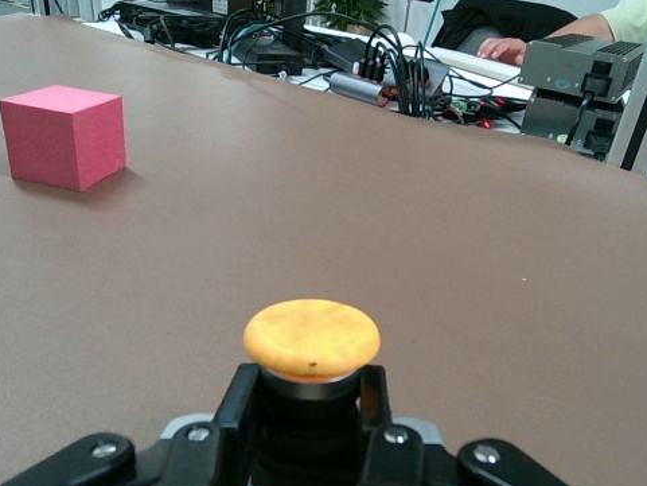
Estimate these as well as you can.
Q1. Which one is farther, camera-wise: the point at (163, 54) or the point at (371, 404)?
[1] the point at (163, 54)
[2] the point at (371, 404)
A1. 1

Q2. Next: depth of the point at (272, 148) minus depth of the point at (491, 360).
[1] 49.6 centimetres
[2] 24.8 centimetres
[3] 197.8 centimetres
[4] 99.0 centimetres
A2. 2

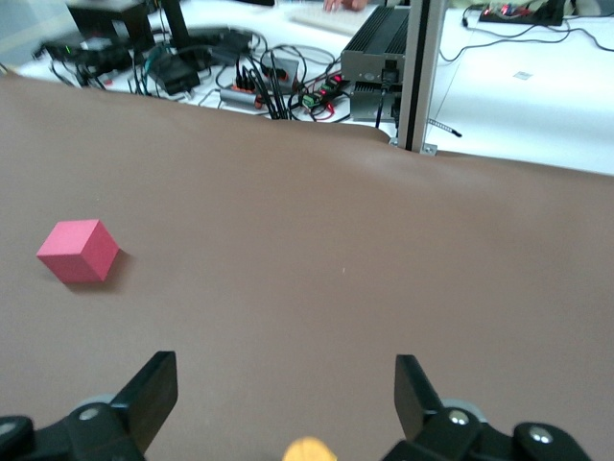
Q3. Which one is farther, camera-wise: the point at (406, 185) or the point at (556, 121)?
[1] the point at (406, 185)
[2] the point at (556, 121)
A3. 2

